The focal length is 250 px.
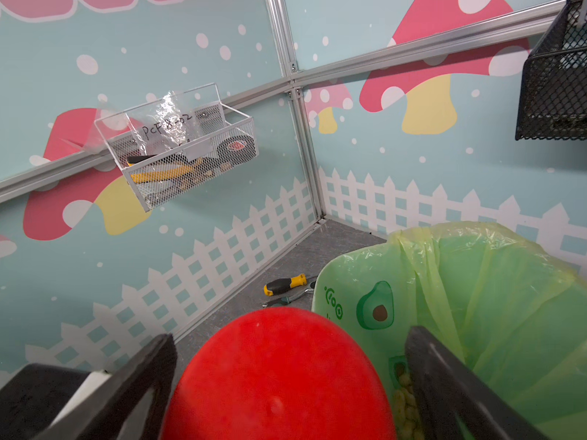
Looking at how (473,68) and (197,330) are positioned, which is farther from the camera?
(197,330)

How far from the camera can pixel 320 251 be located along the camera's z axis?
0.728m

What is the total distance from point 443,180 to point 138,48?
0.684 metres

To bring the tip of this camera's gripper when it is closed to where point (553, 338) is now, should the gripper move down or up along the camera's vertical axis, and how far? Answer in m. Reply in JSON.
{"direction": "down", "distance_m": 0.045}

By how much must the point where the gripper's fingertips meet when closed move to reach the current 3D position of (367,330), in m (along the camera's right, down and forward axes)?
(0.093, 0.077, 0.210)

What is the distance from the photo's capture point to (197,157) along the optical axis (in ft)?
1.462

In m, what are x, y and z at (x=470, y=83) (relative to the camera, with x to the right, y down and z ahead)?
(0.308, -0.223, 0.435)

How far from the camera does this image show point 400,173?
61.4 cm

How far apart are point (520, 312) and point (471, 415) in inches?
9.83

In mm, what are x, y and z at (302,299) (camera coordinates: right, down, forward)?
(20, 176, 596)

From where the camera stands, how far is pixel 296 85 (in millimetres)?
687

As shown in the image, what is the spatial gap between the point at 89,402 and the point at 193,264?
0.634 metres

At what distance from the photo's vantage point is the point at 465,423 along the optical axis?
0.069 m

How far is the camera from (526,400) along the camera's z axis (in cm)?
21.7

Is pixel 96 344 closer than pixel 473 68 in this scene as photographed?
No

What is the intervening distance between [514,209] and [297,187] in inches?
21.39

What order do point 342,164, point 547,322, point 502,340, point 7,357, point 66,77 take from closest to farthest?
point 547,322 → point 502,340 → point 66,77 → point 7,357 → point 342,164

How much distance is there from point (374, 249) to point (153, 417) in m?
0.252

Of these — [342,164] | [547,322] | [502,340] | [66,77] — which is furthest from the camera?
[342,164]

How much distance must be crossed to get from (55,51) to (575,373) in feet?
2.461

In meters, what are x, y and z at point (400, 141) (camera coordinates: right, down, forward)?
(0.247, -0.170, 0.577)

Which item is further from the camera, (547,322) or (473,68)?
(473,68)

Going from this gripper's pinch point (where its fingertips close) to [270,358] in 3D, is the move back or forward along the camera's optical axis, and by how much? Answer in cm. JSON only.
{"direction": "back", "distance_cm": 1.7}

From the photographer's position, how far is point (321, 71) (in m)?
0.610

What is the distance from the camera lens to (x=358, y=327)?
0.304 m

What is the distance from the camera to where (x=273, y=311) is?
94mm

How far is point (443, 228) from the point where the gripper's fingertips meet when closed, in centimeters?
25.5
